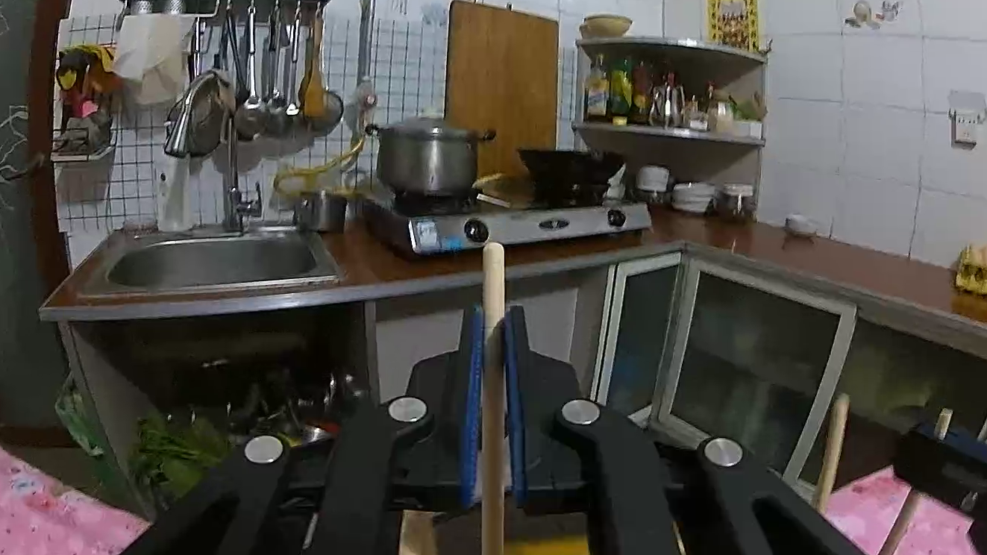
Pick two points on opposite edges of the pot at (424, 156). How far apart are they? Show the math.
Real size ~ 18.3 cm
Edges: (425, 195), (431, 117)
Apparent size = sqrt((431 - 425)**2 + (195 - 117)**2) = 78 px
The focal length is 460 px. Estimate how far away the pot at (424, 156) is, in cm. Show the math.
Distance from the camera = focal length * real size / apparent size = 460 * 18.3 / 78 = 107.9 cm
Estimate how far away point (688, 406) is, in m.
1.27
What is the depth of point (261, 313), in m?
0.77
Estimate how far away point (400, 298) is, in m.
0.88
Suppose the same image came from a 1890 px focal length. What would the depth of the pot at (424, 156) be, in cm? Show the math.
Distance from the camera = focal length * real size / apparent size = 1890 * 18.3 / 78 = 443.4 cm
